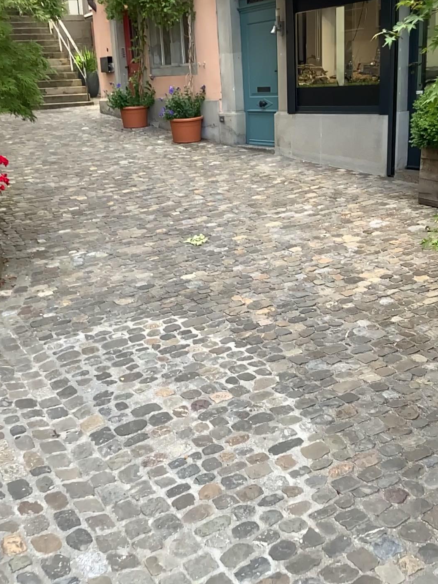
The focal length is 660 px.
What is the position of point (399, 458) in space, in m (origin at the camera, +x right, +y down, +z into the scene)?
(0.70, 0.65, 2.55)

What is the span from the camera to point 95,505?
7.78 ft

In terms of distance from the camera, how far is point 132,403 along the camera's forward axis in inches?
120

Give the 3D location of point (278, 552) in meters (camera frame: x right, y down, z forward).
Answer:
(0.19, 0.84, 2.13)

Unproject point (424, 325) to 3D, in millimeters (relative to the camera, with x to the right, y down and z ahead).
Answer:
(1142, 188, 3672)

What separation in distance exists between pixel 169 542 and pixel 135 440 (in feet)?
2.09

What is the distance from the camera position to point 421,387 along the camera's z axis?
10.0 ft

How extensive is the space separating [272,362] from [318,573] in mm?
1413

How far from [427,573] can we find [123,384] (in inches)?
66.3

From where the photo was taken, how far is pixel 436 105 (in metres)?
1.96

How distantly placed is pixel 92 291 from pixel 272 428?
6.63 feet

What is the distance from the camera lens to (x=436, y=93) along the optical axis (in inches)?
76.9

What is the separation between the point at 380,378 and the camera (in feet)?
10.3

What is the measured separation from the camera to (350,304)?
4020mm

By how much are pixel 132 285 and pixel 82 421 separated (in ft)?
5.60

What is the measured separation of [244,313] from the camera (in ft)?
13.0

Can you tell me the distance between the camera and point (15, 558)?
212 centimetres
